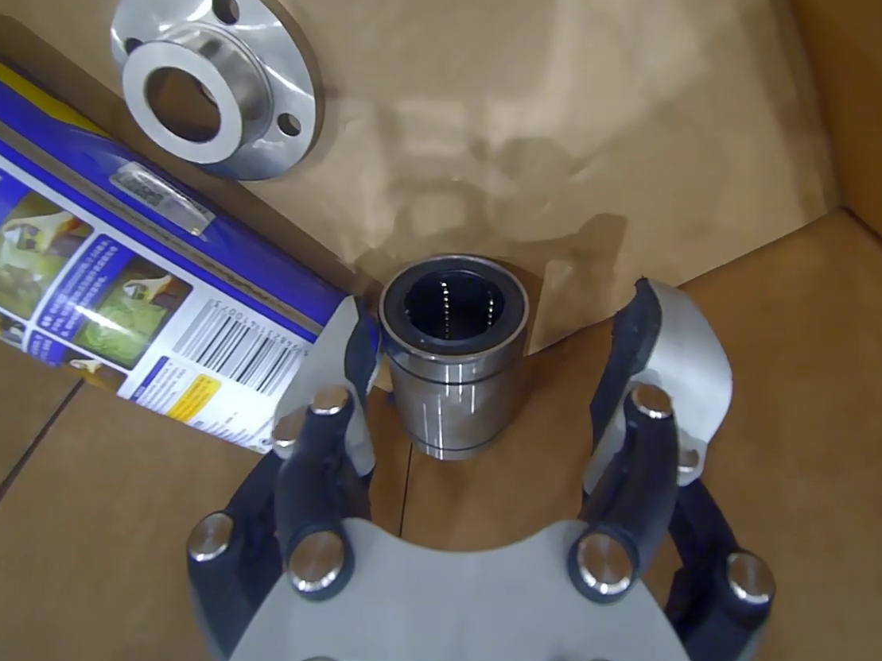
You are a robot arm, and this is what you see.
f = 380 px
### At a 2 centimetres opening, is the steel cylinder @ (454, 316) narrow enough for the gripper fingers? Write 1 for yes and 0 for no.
0

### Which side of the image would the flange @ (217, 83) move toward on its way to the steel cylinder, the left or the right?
right

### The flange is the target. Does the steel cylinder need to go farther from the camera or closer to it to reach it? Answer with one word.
closer

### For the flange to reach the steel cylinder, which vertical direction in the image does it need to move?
down

